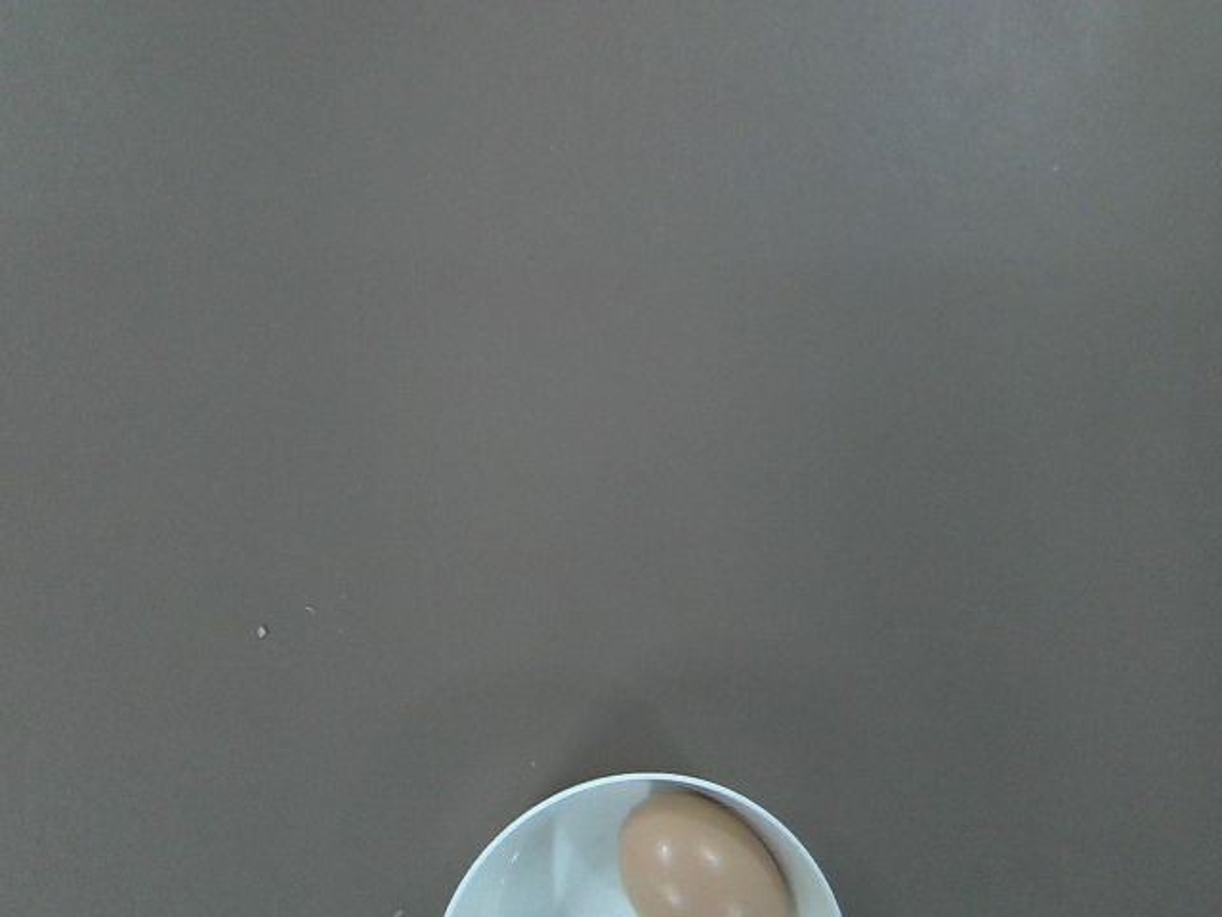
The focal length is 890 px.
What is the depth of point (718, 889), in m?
0.259
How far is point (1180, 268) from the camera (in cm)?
34.0
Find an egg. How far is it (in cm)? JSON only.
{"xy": [694, 860], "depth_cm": 26.1}
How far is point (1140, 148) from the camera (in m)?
0.343
